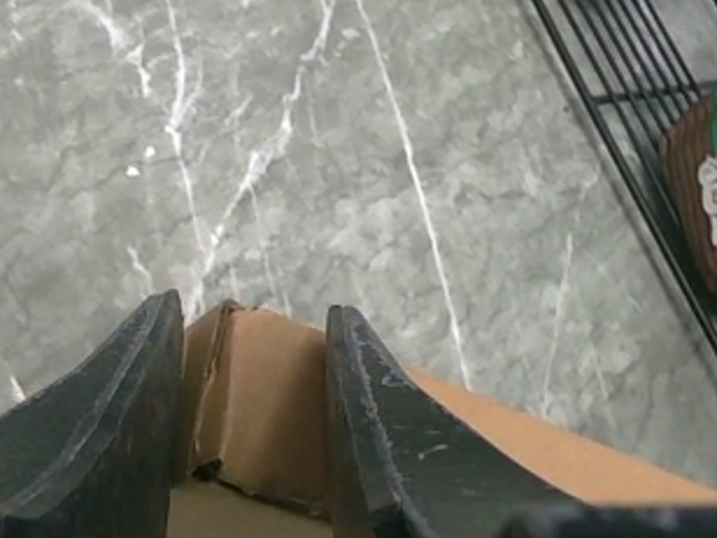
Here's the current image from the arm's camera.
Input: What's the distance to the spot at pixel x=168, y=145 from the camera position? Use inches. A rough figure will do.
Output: 12 in
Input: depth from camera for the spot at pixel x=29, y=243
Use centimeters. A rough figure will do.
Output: 27 cm
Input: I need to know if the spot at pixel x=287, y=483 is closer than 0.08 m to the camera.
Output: No
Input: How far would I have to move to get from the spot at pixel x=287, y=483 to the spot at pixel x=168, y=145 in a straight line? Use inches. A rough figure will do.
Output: 8 in
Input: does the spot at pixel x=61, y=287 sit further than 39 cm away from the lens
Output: No
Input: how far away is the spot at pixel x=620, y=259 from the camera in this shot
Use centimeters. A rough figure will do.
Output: 43 cm
